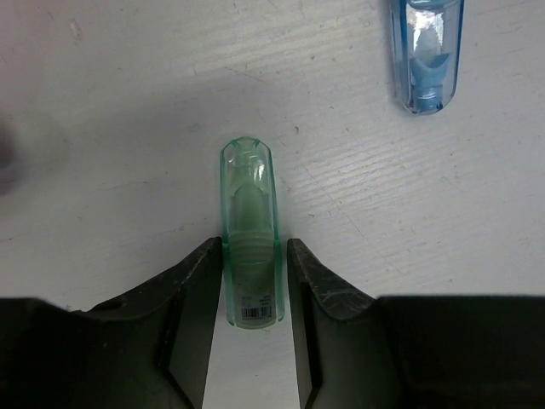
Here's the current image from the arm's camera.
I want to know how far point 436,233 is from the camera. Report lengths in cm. around 15.8 cm
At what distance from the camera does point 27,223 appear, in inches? around 5.5 in
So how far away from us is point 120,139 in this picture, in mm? around 132 mm
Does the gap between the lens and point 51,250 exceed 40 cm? no
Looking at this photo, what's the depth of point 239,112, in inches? around 5.2 in
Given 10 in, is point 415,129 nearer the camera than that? yes
